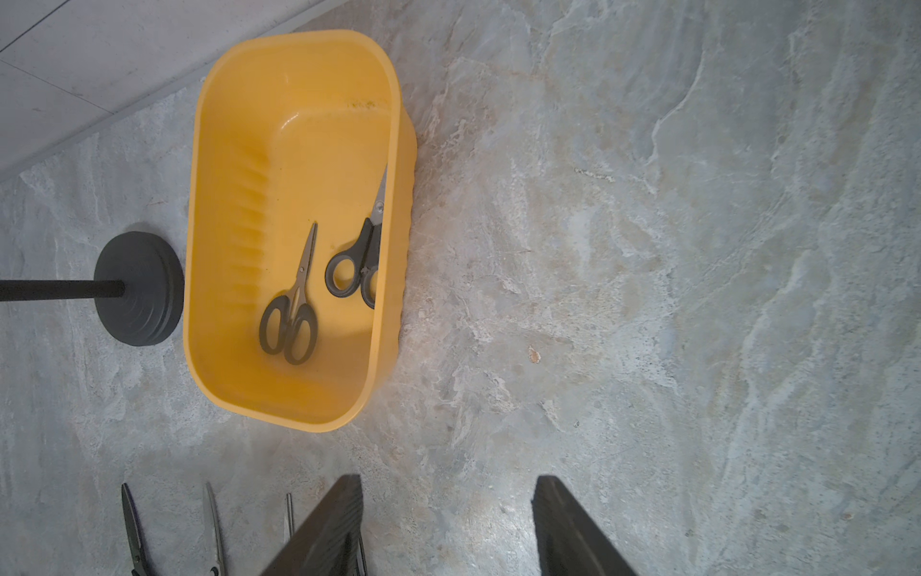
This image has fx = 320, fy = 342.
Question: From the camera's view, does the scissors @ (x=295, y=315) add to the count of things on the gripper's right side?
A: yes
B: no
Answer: B

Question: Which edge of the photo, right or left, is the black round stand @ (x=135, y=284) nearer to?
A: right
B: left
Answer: B

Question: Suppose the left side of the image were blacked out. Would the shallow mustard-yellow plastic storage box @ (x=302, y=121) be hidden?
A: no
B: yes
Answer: B

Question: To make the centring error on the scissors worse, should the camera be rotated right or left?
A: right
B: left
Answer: A

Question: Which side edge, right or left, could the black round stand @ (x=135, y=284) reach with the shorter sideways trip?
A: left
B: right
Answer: A

